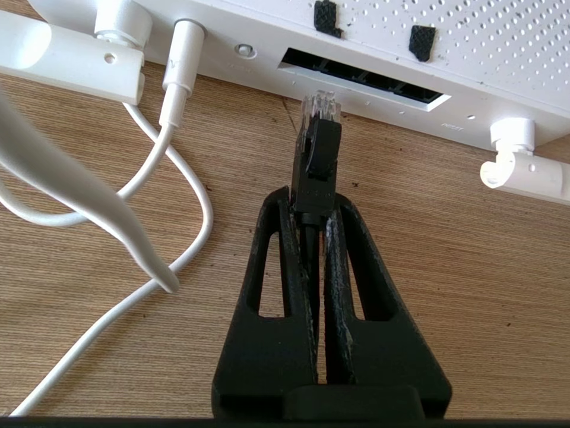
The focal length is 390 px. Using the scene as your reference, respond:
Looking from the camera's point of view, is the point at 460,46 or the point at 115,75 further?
the point at 460,46

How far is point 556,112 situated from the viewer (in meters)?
0.135

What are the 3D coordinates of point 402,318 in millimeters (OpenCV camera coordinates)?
(25, 22, 83)

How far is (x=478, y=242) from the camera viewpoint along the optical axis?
15.7cm

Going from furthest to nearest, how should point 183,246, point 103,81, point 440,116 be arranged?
point 440,116 > point 183,246 > point 103,81

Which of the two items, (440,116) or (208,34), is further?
(440,116)

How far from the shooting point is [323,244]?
0.351 ft

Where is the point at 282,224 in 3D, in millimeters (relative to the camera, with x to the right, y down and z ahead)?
(-1, 3, 107)

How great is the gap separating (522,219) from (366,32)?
110 millimetres

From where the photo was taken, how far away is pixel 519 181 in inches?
5.33

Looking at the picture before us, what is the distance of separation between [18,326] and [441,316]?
0.139 m

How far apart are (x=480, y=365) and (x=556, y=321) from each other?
0.044m

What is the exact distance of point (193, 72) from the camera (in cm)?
10.7

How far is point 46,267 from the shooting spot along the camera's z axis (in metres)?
0.108

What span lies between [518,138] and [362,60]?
67mm

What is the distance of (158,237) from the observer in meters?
0.119

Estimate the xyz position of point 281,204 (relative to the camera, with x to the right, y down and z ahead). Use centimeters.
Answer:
(-0.1, -0.3, 11.4)

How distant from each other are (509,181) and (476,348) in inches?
2.53

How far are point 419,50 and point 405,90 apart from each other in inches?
0.86

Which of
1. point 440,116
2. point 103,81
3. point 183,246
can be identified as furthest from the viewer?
point 440,116

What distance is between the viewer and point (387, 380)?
0.231ft

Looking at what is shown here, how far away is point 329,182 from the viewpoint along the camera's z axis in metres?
0.111

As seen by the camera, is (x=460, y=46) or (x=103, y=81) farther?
(x=460, y=46)
